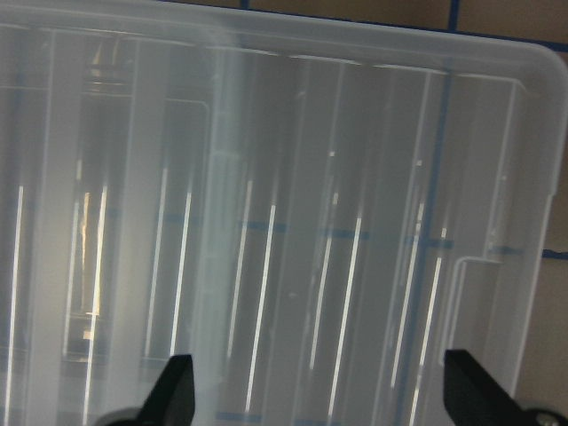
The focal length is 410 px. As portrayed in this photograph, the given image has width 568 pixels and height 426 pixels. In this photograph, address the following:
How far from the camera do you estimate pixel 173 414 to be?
121mm

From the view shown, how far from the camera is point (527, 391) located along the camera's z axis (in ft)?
1.677

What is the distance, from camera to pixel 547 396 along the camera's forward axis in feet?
1.681

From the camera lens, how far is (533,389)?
511mm

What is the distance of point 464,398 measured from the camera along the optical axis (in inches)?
5.09

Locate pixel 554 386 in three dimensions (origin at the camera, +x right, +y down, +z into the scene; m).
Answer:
(0.335, 0.217, 0.511)

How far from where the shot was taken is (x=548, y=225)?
48.4cm

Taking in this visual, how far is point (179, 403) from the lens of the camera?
128 millimetres

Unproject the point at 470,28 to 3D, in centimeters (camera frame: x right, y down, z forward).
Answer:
(20.9, -20.9, 46.6)

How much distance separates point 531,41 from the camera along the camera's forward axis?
18.44 inches

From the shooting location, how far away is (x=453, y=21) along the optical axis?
46.4 centimetres
